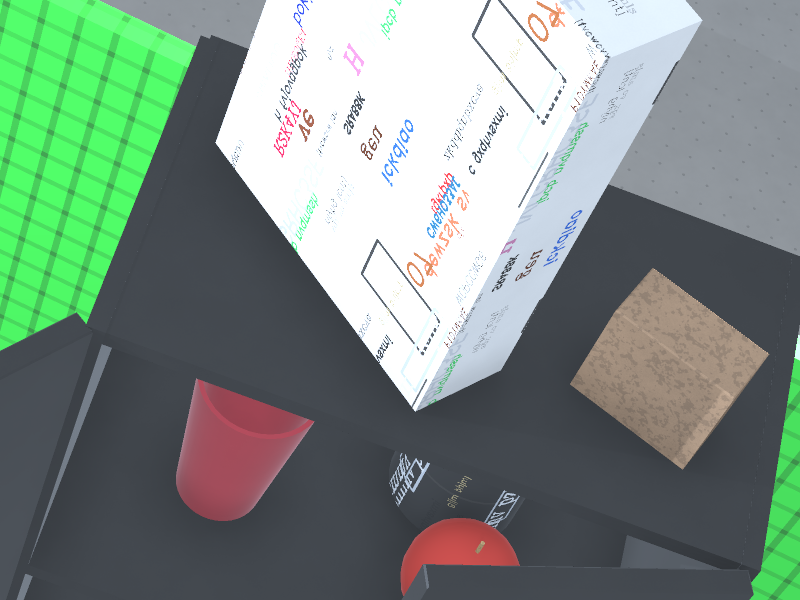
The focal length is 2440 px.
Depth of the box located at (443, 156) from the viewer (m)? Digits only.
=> 1.1
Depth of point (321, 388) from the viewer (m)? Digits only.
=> 1.2
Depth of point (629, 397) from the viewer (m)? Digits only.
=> 1.3
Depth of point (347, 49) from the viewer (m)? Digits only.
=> 1.2
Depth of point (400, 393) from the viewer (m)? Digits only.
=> 1.2
